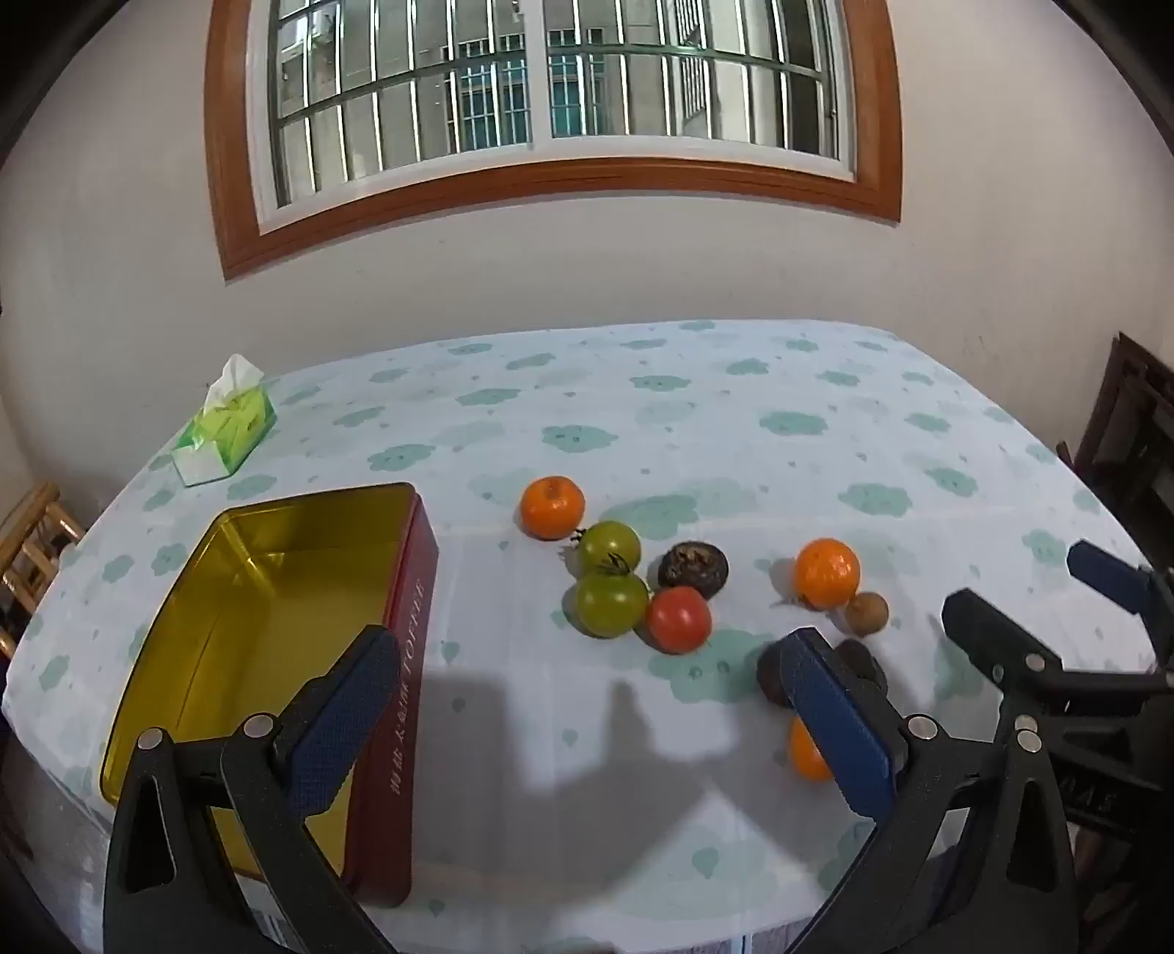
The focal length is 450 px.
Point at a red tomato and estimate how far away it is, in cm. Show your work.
Location: (679, 617)
Endpoints: (649, 629), (709, 610)
Size in the image = √((709 − 649)² + (629 − 610)²) = 63 px
Physical size ≈ 3.1 cm
Depth = focal length × physical size ÷ size in the image = 450 × 3.1 ÷ 63 = 22.1 cm
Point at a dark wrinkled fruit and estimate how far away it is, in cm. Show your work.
Location: (695, 564)
Endpoints: (663, 559), (727, 577)
Size in the image = √((727 − 663)² + (577 − 559)²) = 66 px
Physical size ≈ 3.7 cm
Depth = focal length × physical size ÷ size in the image = 450 × 3.7 ÷ 66 = 25.2 cm
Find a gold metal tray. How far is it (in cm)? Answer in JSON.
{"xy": [283, 581], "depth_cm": 26.2}
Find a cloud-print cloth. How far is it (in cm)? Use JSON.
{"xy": [613, 793], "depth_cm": 16.1}
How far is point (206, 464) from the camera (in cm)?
37.3
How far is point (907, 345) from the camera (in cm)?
61.2
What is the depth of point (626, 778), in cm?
16.6
